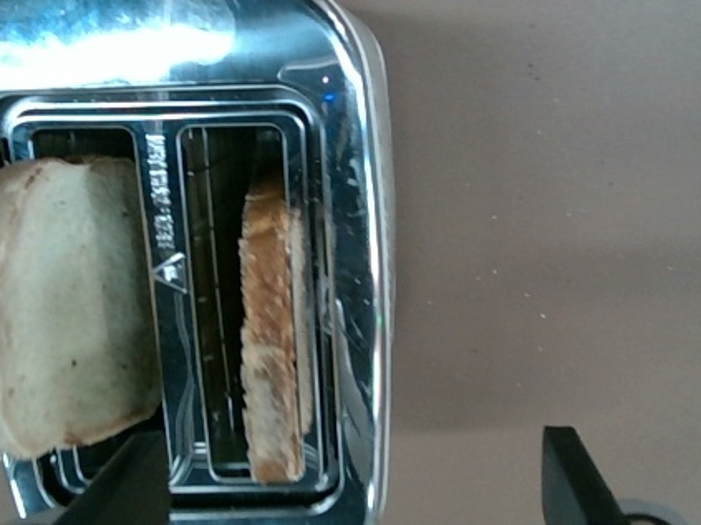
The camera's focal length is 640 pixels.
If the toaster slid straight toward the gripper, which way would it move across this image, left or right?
right

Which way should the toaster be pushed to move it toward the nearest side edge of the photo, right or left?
left

